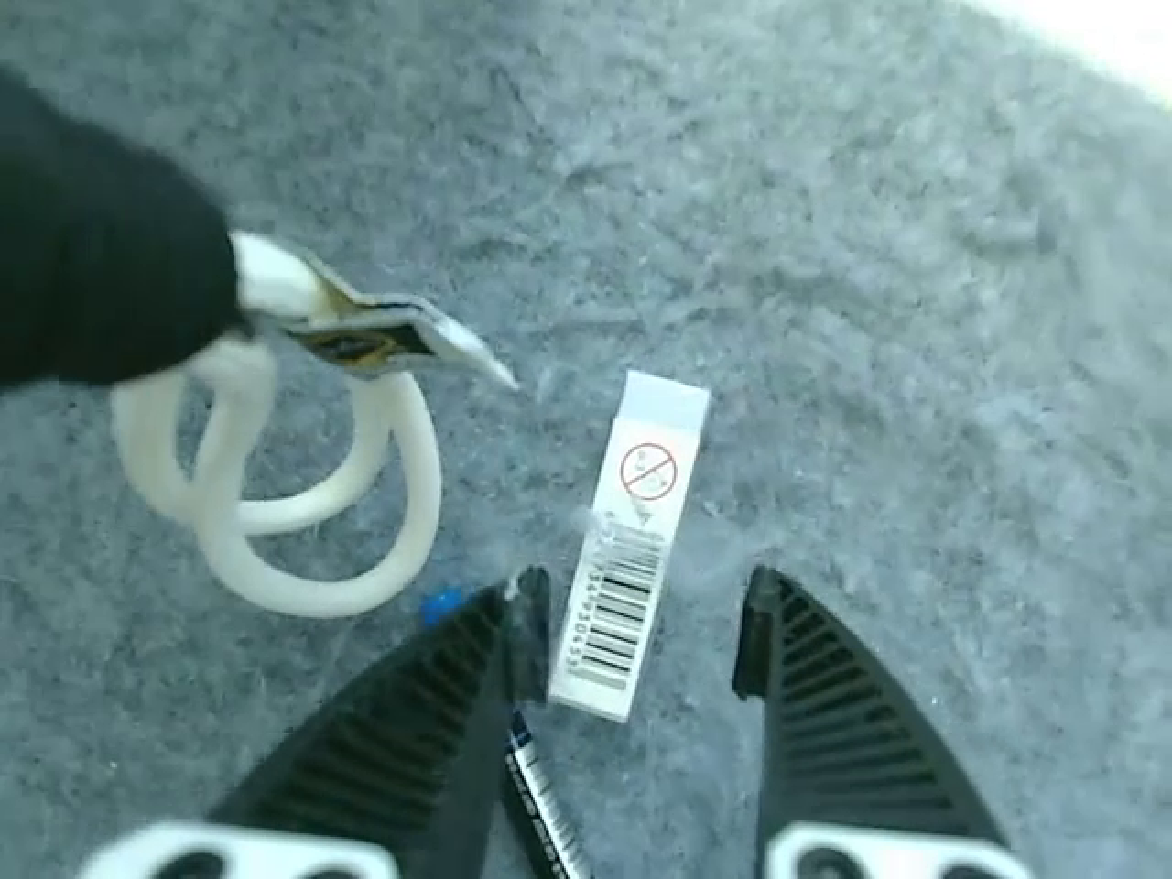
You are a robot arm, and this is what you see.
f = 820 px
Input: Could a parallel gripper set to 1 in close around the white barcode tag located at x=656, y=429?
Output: yes
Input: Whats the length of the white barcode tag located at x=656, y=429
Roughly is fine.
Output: 2 in
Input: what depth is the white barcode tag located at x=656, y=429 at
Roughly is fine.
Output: 6 in
